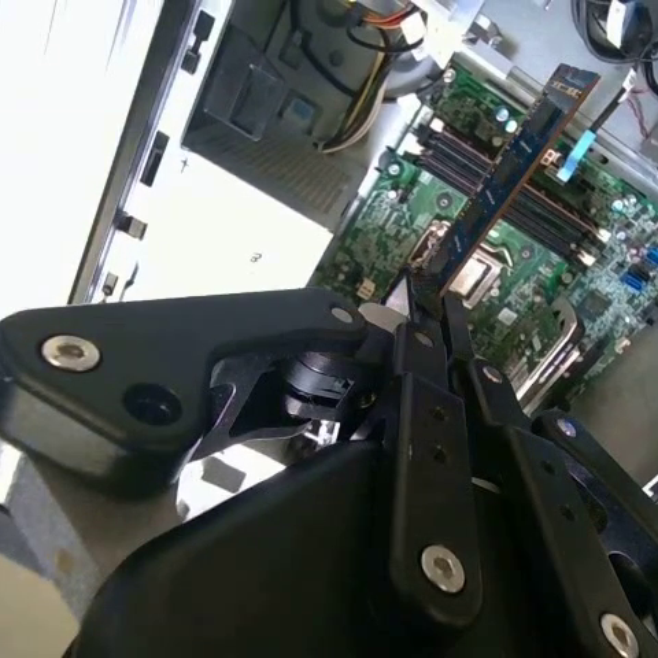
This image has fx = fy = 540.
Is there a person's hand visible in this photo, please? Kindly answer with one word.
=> No
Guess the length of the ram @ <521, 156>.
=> 71 mm
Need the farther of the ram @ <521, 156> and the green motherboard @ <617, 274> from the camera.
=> the green motherboard
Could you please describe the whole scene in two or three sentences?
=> A black gripper is holding a memory module above the inside of an open computer case. Behind it is a green motherboard with memory slots and a processor socket. Bundles of cables and metal panels surround the board.
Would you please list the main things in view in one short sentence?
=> In view are a black gripper, a memory module, a green motherboard, cables and a metal computer case.
